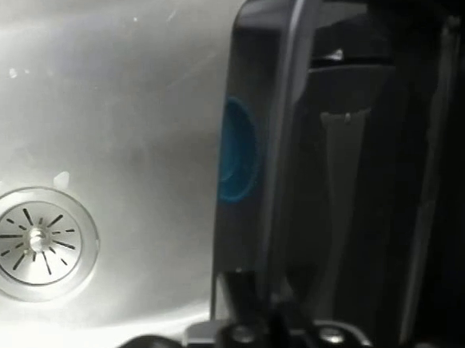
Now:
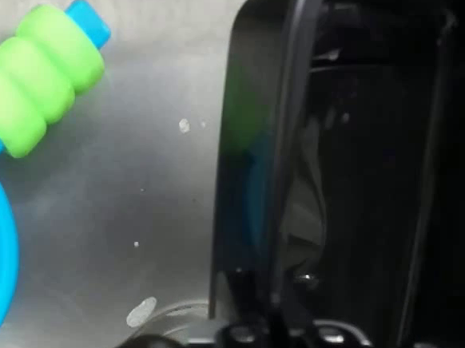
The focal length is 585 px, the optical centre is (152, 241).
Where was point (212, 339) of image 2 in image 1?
on the gripper
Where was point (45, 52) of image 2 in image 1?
out of view
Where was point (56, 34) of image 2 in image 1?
out of view
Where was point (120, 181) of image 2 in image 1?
out of view
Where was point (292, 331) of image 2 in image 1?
on the gripper
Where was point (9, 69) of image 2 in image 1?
out of view
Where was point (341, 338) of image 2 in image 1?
on the gripper
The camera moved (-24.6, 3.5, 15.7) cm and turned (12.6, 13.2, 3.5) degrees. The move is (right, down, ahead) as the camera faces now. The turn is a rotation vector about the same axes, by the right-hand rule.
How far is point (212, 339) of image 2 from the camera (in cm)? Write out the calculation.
In image 1: it moves with the camera, so can't triangulate
Depth by eye ≈ 13.5 cm
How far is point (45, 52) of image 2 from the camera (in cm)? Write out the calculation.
In image 1: out of view, so can't triangulate
Depth by eye ≈ 21.5 cm
